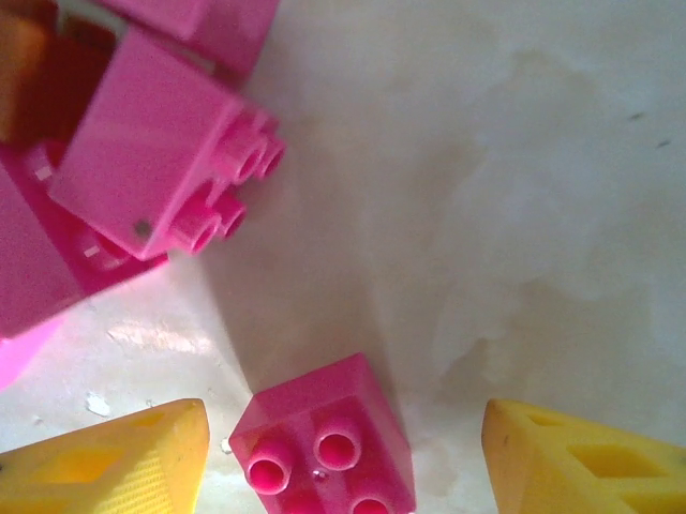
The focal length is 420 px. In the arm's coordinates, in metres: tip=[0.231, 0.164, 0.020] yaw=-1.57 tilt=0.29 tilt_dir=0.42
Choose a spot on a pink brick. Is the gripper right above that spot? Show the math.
Pink brick: at (227, 31)
Spot straight below the gripper: (346, 420)
Gap right in the image ~ -0.020 m
Gap up in the image ~ 0.078 m
Image right, in the arm's axes = (cos(yaw), sin(yaw)) = (cos(-1.57), sin(-1.57)) = (0.001, -1.000)
Image up, in the arm's axes = (-sin(yaw), cos(yaw)) = (1.000, 0.001)
Move = gap right * image right + gap up * image up = -0.020 * (0.001, -1.000) + 0.078 * (1.000, 0.001) = (0.078, 0.020) m
Goal = tip + move = (0.231, 0.164) + (0.078, 0.020) = (0.309, 0.184) m
Length of the move = sqrt(0.078**2 + 0.020**2) = 0.081 m
Lined up (within 0.02 m)? 0.081 >= 0.02, so no
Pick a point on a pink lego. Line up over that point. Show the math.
Pink lego: at (165, 141)
Spot straight below the gripper: (346, 420)
Gap right in the image ~ -0.026 m
Gap up in the image ~ 0.058 m
Image right, in the arm's axes = (cos(yaw), sin(yaw)) = (cos(-1.57), sin(-1.57)) = (0.001, -1.000)
Image up, in the arm's axes = (-sin(yaw), cos(yaw)) = (1.000, 0.001)
Move = gap right * image right + gap up * image up = -0.026 * (0.001, -1.000) + 0.058 * (1.000, 0.001) = (0.058, 0.026) m
Goal = tip + move = (0.231, 0.164) + (0.058, 0.026) = (0.289, 0.190) m
Length of the move = sqrt(0.058**2 + 0.026**2) = 0.064 m
Lined up to begin with (within 0.02 m)? 0.064 >= 0.02, so no
